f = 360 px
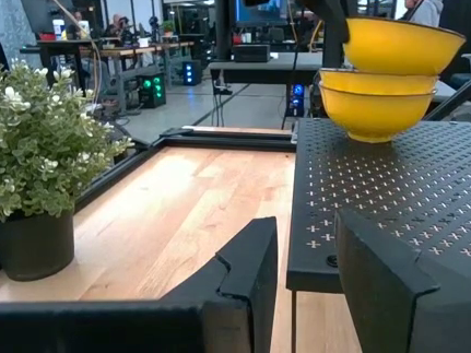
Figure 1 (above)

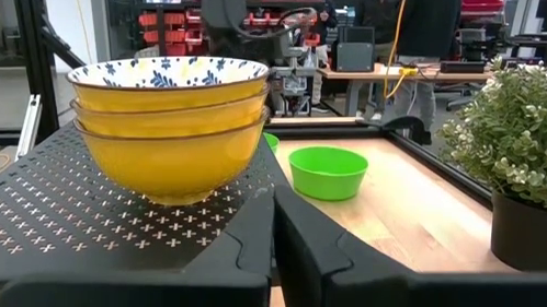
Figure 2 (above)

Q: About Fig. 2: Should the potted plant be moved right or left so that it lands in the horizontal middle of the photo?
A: Left.
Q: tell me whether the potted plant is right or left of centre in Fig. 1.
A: Left.
